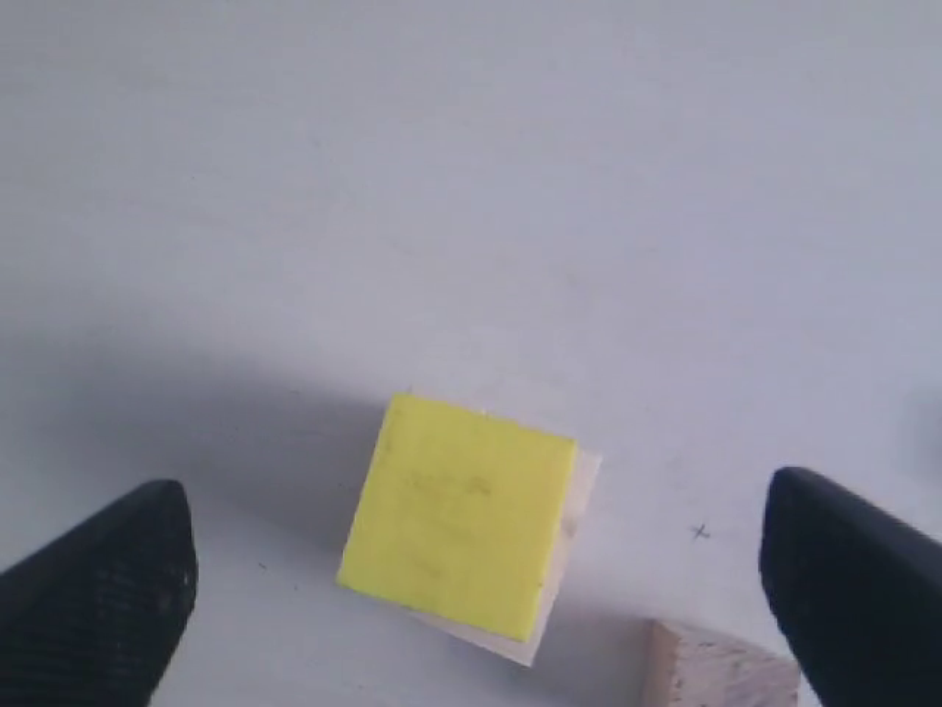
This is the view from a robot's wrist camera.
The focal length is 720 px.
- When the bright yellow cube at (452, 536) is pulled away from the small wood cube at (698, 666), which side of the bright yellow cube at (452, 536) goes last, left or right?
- Right.
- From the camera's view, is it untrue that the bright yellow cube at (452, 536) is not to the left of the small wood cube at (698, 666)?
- Yes.
